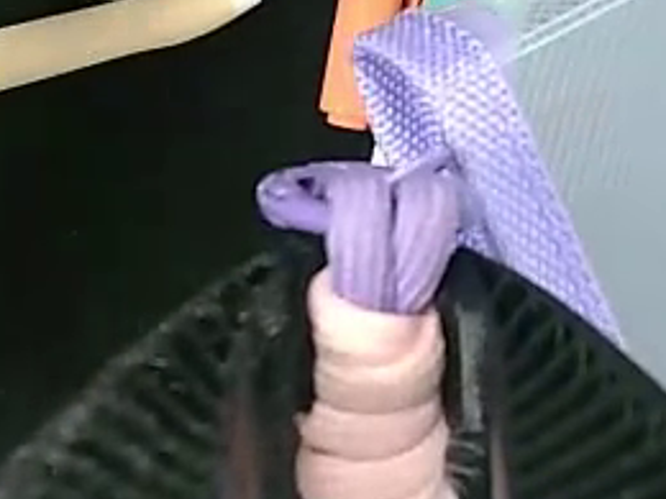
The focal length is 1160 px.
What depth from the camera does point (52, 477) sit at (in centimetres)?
7.8

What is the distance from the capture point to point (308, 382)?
3.77 inches

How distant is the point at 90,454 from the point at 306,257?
25mm

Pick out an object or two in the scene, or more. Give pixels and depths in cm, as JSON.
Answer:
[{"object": "purple strap", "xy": [367, 221], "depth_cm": 9.0}]

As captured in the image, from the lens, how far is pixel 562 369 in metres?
0.088

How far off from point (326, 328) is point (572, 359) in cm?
1.9

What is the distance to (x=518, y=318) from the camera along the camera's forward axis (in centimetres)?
9.3

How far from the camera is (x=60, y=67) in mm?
221

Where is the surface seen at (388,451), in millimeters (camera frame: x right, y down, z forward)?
(5, 16, 96)

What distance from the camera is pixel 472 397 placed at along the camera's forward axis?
0.093 metres

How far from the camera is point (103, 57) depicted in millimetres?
221

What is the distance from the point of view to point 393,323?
9.1 cm

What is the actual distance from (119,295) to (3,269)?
22 mm

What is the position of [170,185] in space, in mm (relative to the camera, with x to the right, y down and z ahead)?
(-32, -13, 231)
